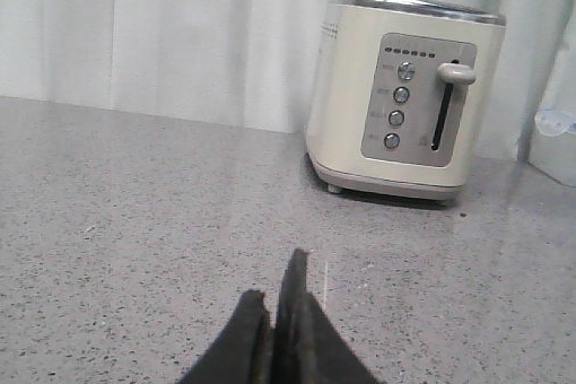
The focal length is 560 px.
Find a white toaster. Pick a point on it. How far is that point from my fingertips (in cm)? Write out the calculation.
Where the fingertips would meet: pixel (280, 365), depth ≈ 11.6 cm
White toaster: pixel (407, 66), depth ≈ 47.4 cm
Forward = object depth - fingertip depth = 47.4 - 11.6 = 35.8 cm
Right of the fingertips ≈ 10.6 cm
Down from the fingertips ≈ -15.3 cm
Total distance = √(forward² + right² + down²) = √(35.8² + 10.6² + (-15.3)²) = 40.3 cm
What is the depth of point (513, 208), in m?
0.566
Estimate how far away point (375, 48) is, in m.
0.471
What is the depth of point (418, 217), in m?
0.504
